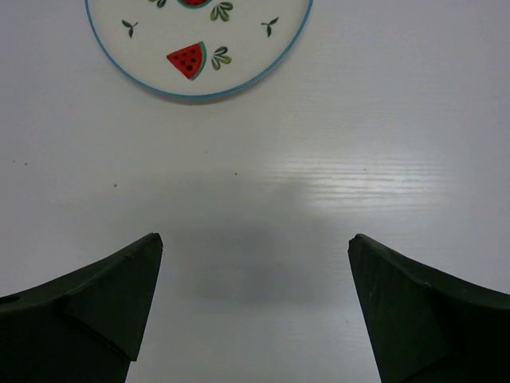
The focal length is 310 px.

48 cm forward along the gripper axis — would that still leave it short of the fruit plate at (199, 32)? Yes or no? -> no
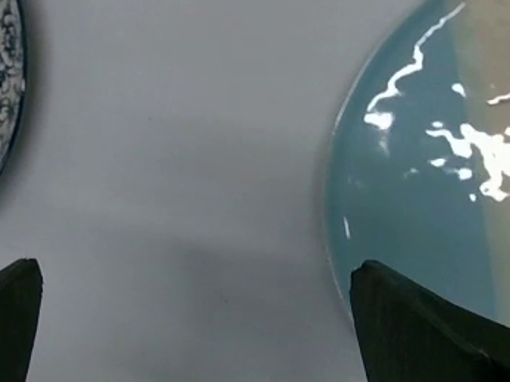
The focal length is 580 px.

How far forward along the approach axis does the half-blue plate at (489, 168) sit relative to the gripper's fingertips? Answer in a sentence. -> Looking down the gripper's axis, the fingertips are behind the half-blue plate at (489, 168) by 7.5 cm.
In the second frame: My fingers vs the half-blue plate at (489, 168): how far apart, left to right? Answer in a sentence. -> The lateral move that lines the hand up with the half-blue plate at (489, 168) is 11.7 cm to the right.
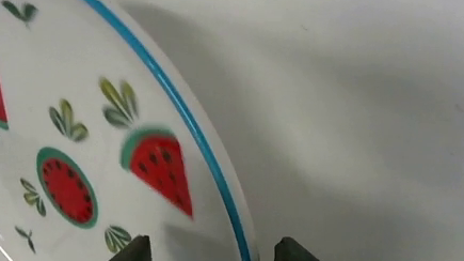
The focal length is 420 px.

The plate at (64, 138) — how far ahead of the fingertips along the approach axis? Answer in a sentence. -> The along-axis distance from the fingertips to the plate at (64, 138) works out to 5.4 cm.
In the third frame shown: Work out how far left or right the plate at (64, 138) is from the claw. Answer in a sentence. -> The off-center distance of the plate at (64, 138) from the gripper centerline is 6.5 cm to the left.
